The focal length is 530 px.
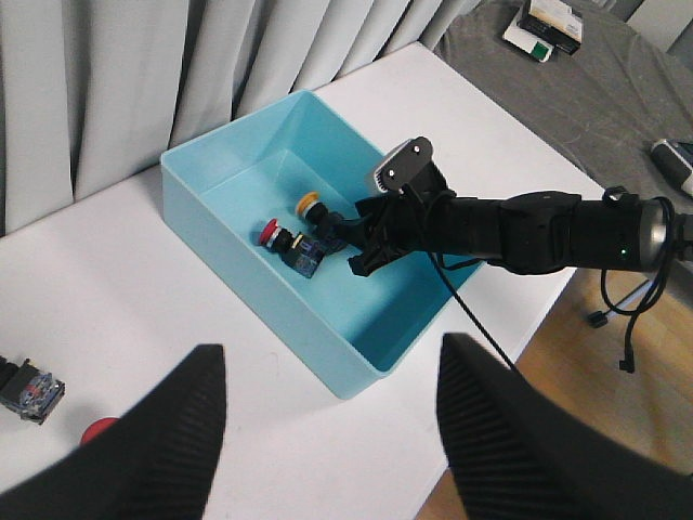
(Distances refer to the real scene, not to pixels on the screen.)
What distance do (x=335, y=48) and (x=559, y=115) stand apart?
50.4cm

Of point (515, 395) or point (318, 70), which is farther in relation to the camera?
point (318, 70)

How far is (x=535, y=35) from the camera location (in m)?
1.145

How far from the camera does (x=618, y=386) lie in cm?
164.5

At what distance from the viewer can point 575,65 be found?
1170mm

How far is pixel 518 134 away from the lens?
962mm

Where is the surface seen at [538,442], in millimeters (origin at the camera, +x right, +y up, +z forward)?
(27, -29, 75)

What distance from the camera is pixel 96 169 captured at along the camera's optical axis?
0.561 meters

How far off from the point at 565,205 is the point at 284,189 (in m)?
0.376

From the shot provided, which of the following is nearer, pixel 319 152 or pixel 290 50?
pixel 290 50

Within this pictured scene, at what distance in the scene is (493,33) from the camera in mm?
1138

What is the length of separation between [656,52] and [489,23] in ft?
1.692

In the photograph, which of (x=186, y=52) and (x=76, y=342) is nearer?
(x=76, y=342)

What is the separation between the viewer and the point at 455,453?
101mm

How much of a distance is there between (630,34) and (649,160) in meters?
0.498

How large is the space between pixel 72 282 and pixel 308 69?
443 millimetres

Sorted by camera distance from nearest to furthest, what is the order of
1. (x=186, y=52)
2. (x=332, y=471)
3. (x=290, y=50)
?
(x=332, y=471) < (x=186, y=52) < (x=290, y=50)

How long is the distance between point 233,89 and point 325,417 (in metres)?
0.422

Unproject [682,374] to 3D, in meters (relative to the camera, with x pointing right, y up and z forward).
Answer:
(1.112, -0.456, 1.770)

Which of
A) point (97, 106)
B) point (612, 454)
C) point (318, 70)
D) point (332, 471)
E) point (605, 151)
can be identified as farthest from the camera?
point (605, 151)

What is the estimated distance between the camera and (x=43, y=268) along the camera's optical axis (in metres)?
0.533

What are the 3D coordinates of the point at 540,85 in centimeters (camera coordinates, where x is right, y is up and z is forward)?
(39.2, 30.5, 107.8)

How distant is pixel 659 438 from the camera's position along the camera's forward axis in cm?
158.6
